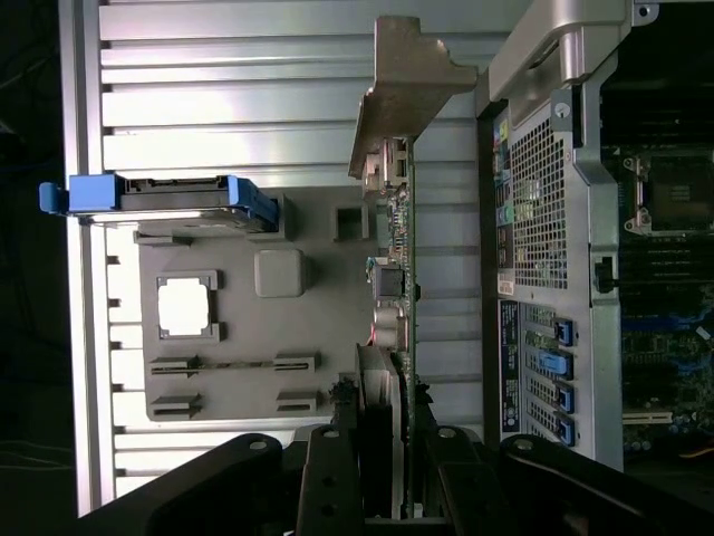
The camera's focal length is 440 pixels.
the spot at pixel (x=49, y=472) further than 200 cm from cam
no

quick q: the spot at pixel (x=107, y=449) under 70 cm from the cam?
yes

Which object, the spot at pixel (x=590, y=35) or the spot at pixel (x=195, y=35), has more distance to the camera?
The spot at pixel (x=195, y=35), by depth.

For this image, determine the depth of the spot at pixel (x=567, y=411).
It's roughly 26.3 cm from the lens.

Find the depth of the spot at pixel (x=176, y=370).
Looks like 37.4 cm.

what depth is the spot at pixel (x=163, y=270) at
Close to 39.9 cm.

Measure how far the spot at pixel (x=49, y=472) and the spot at pixel (x=163, y=270) are from each other.
122.7 cm or so.

